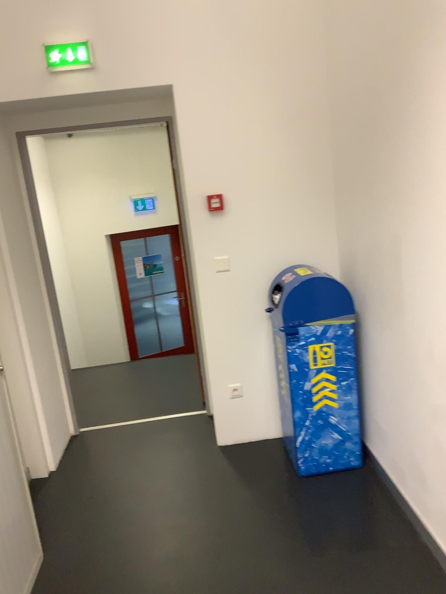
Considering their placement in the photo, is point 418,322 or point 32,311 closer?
point 418,322

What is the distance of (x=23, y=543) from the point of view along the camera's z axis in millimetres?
2092

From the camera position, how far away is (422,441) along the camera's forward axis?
6.66 ft

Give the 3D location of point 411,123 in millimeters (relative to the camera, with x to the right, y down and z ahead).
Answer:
(692, -613, 1805)

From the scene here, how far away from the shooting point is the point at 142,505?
101 inches

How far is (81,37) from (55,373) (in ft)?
6.49

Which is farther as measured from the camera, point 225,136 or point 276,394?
point 276,394

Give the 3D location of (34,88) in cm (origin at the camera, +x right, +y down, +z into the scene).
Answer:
(-97, -105, 257)

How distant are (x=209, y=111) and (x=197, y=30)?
0.40 metres

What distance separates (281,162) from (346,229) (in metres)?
0.52

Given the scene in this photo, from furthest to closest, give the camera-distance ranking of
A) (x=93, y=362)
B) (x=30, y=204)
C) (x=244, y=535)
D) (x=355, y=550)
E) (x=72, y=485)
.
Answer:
1. (x=93, y=362)
2. (x=30, y=204)
3. (x=72, y=485)
4. (x=244, y=535)
5. (x=355, y=550)

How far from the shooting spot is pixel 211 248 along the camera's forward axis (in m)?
2.81

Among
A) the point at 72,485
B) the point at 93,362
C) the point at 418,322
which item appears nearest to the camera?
the point at 418,322

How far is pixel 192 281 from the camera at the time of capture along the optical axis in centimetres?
285

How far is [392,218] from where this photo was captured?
2.08m

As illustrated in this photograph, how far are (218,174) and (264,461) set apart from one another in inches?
65.0

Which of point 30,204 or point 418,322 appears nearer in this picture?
point 418,322

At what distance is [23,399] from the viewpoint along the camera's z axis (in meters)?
2.48

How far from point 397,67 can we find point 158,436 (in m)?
2.51

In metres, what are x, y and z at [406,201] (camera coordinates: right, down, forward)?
(0.72, -0.35, 1.93)

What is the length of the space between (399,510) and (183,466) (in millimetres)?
1196

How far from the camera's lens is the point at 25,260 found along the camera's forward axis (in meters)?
2.88

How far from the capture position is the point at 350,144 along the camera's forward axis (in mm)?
2492
